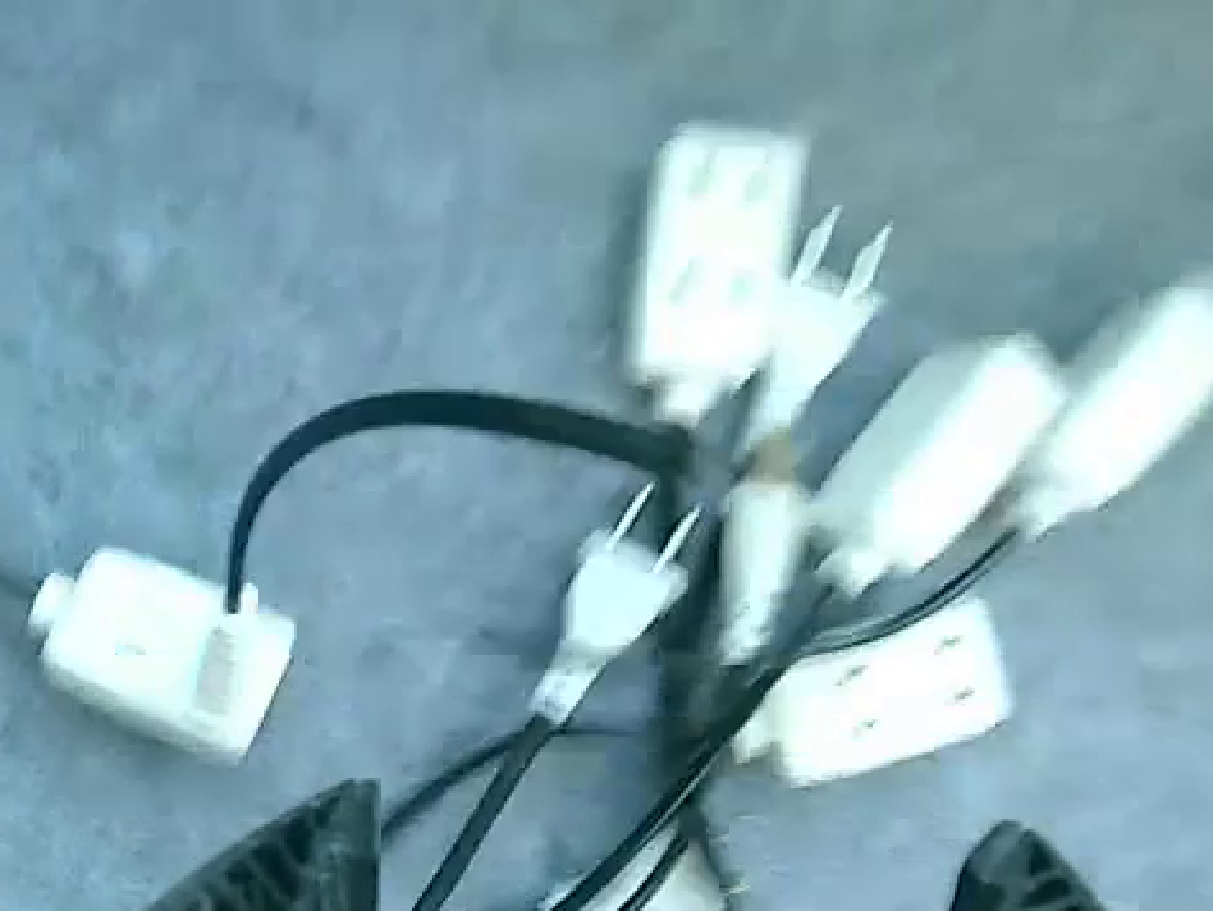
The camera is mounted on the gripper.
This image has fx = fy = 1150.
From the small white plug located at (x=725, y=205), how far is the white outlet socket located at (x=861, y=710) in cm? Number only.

11.0

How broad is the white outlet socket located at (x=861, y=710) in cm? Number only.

2.6

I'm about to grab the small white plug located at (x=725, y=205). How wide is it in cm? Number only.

3.0

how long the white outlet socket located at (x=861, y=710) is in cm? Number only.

5.9

